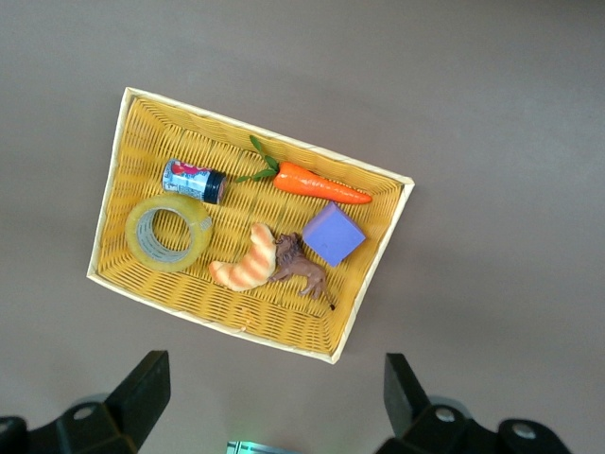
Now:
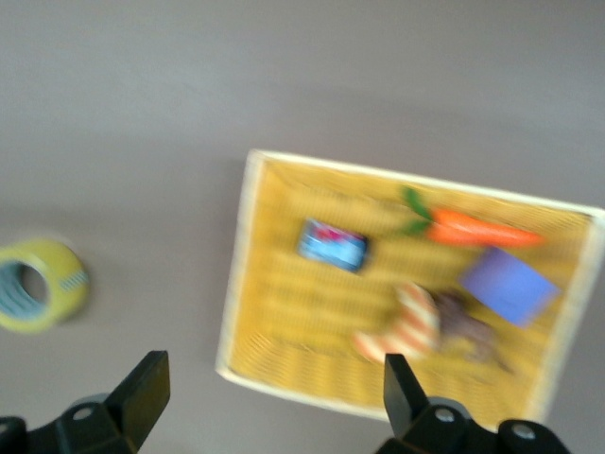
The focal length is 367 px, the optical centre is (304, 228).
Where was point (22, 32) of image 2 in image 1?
out of view
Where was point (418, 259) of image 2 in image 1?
[269, 203]
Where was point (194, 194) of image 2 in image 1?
[82, 118]
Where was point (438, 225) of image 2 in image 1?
[281, 175]
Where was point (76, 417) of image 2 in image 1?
on the gripper
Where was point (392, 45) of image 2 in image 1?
[263, 14]
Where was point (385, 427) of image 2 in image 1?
[232, 346]
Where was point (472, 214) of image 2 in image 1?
[312, 169]
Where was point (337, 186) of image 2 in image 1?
[200, 128]
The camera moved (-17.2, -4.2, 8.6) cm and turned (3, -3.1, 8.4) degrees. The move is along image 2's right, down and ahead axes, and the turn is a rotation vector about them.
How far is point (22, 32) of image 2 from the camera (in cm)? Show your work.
Same point in image 1: out of view, so can't triangulate
Depth ≈ 44.0 cm
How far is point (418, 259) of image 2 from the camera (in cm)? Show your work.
Same point in image 1: (269, 203)
Lens distortion: small
Corrected for the turn = (269, 203) rotated by (-3, 3.1, -8.4) degrees = (287, 226)
Shift in x = 287 − 418 = -131 px
Pixels from centre = 287 − 304 = -17 px
Depth = (focal length × move right − pixels from centre × move ahead) / shift = (367 × (-17.2) − (-17) × 8.6) / (-131) = (-6312.4 − (-146.2)) / (-131) = -6166.2 / (-131) = 47.1 cm
